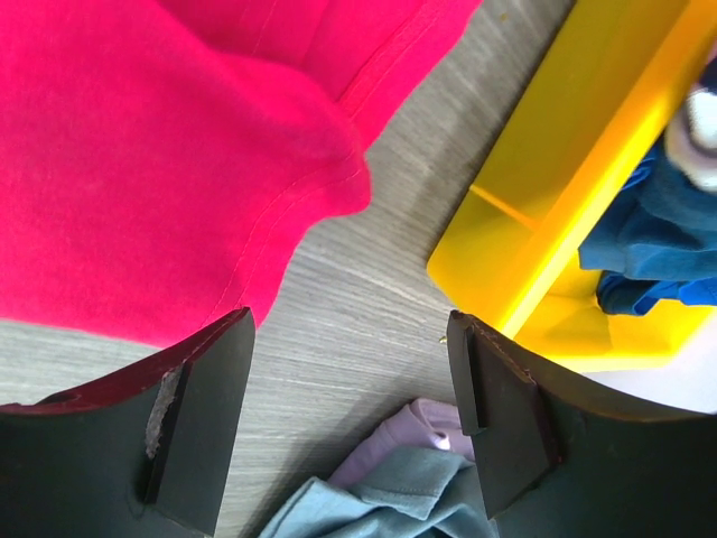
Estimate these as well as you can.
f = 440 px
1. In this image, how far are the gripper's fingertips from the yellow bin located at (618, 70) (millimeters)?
approx. 126 mm
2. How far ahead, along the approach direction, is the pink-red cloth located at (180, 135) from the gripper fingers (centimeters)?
approx. 2.3 cm
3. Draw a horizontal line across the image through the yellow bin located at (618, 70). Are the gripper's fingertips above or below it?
below
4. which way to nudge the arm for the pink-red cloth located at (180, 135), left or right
left
